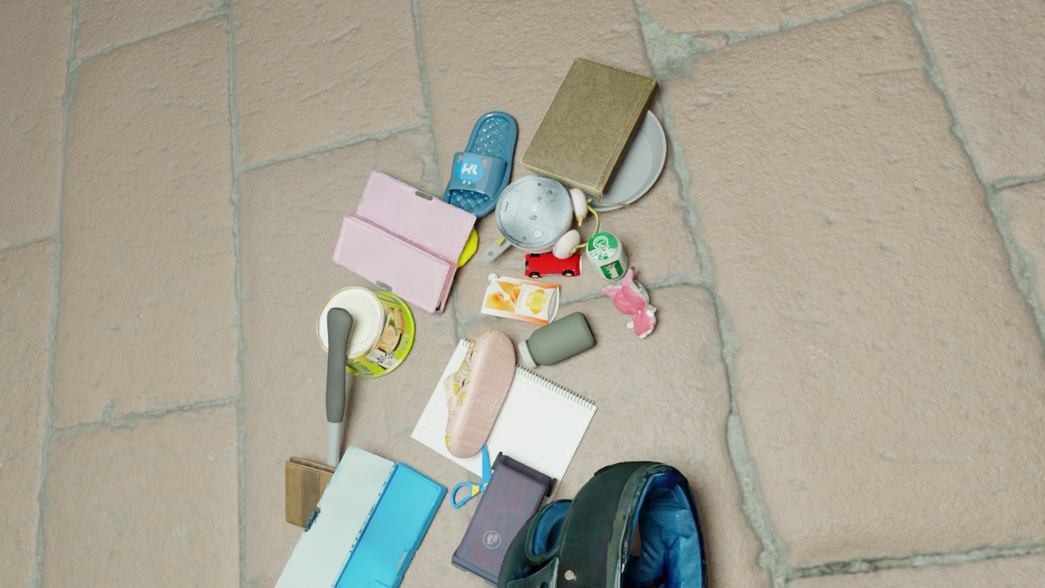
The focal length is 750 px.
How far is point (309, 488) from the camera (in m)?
1.149
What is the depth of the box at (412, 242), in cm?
123.4
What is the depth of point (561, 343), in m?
1.104
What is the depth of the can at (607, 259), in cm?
112.7
